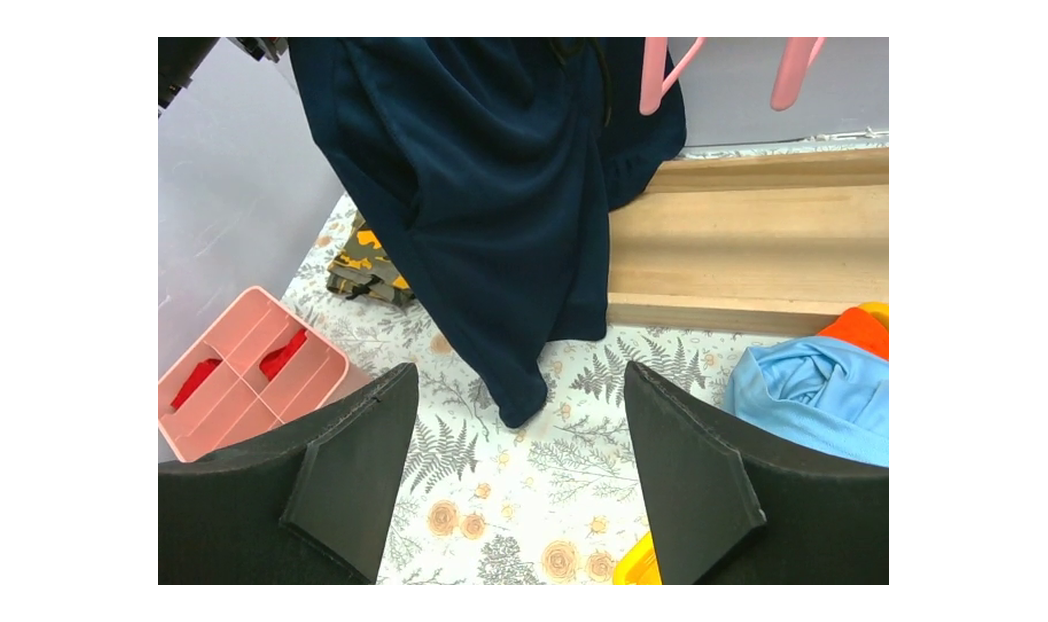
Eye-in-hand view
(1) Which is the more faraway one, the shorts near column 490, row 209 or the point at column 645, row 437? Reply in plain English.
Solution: That would be the shorts near column 490, row 209.
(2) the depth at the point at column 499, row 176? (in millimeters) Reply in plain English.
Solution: Maybe 366 mm.
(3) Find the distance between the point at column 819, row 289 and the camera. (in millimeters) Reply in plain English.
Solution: Close to 518 mm.
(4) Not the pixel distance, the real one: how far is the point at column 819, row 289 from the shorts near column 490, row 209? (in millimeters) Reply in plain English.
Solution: Roughly 405 mm in a straight line.
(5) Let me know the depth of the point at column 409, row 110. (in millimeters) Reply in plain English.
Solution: Somewhere near 287 mm.
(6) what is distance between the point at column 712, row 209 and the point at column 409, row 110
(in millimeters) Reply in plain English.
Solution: The distance is about 473 mm.
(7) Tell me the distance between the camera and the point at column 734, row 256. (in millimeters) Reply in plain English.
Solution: Approximately 574 mm.
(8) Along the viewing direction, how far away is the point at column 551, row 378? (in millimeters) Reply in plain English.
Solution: About 574 mm.
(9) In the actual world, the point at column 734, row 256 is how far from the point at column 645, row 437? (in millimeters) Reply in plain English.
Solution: Estimated: 518 mm.
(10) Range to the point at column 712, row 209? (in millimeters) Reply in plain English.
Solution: Close to 621 mm.
